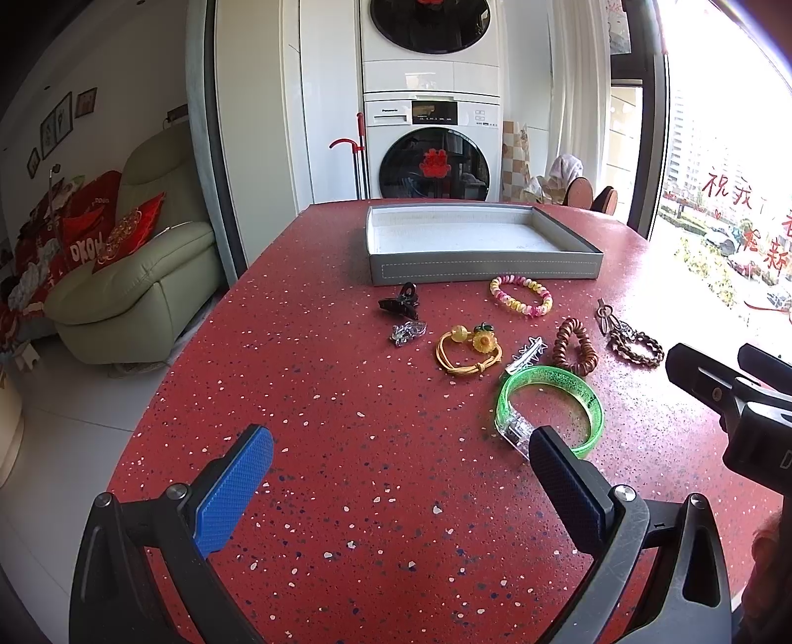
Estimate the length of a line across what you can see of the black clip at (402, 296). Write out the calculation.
Real size ≈ 3.0 cm
Edges: (397, 313), (408, 282)
Size in pixels = √((408 - 397)² + (313 - 282)²) = 33 px
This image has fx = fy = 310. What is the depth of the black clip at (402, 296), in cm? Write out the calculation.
Distance = focal length × real size / size in pixels = 310 × 3.0 / 33 = 28.2 cm
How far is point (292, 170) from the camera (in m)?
0.923
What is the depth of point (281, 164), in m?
0.891
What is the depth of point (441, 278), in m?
0.315
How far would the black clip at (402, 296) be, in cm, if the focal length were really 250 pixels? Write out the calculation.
Distance = focal length × real size / size in pixels = 250 × 3.0 / 33 = 22.7 cm
